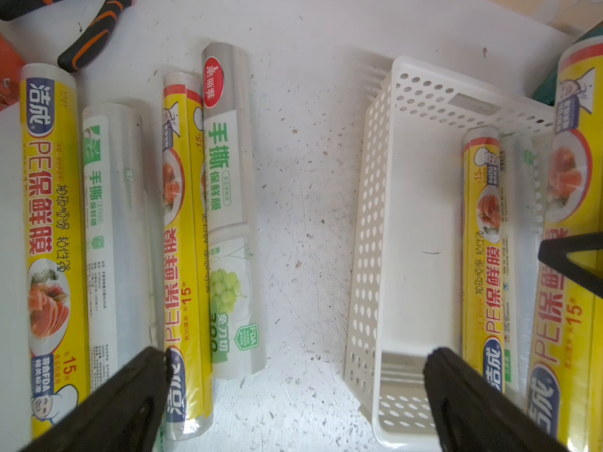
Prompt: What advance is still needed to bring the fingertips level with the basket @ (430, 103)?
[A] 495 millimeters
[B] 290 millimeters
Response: B

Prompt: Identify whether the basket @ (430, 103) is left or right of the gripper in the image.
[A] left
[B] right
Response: B

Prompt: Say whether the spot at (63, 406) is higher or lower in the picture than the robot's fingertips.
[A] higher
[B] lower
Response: B

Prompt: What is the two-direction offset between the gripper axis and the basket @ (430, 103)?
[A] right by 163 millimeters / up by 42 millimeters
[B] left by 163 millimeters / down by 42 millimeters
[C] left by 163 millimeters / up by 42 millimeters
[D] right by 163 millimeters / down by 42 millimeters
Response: A

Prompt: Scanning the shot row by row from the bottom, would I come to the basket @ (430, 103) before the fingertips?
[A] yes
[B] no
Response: B

